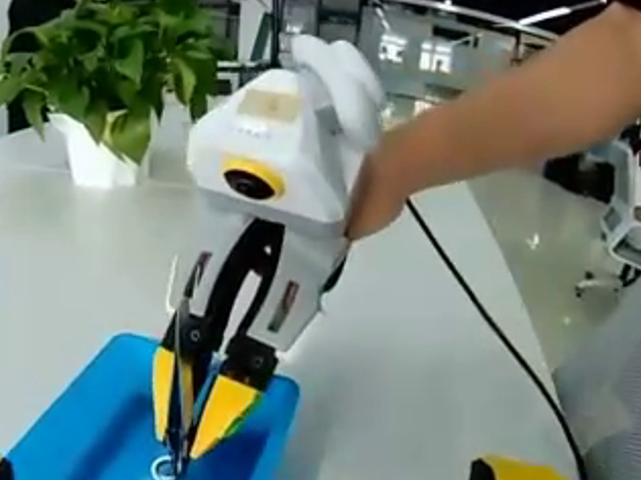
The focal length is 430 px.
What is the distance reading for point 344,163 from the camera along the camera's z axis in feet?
0.618

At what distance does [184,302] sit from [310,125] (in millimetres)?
109

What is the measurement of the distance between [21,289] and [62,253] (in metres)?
0.084

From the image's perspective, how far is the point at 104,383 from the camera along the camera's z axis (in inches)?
8.98

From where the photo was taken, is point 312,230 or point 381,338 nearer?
point 312,230

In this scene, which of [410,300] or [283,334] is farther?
[410,300]

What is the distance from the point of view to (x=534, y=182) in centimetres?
459.6

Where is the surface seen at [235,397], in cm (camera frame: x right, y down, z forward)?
(-3.9, 7.4, 19.0)

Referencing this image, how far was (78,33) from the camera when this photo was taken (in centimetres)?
47.8

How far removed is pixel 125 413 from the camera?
243 mm

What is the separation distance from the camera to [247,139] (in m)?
0.162

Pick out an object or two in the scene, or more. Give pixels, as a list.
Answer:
- small ring (167, 468)

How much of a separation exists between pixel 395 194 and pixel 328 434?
16.1 cm

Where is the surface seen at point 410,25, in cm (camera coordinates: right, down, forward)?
(134.6, -295.0, 537.1)

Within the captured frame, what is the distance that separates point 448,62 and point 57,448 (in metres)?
6.218

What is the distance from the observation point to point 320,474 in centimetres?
23.6

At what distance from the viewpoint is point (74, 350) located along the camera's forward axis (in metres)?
0.292

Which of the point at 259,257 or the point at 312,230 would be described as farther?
the point at 259,257
